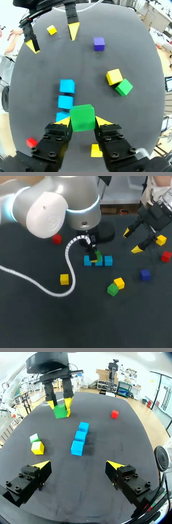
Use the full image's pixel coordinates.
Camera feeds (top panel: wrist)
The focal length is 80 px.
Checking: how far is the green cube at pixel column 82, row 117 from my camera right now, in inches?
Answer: around 3.7 in
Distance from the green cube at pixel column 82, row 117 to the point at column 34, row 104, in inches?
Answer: around 8.5 in
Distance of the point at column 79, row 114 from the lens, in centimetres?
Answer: around 9.4 cm
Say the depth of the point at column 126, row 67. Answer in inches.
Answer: around 8.3 in
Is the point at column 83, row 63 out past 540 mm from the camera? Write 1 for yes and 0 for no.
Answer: 0
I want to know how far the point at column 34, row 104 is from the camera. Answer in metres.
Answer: around 0.221 m
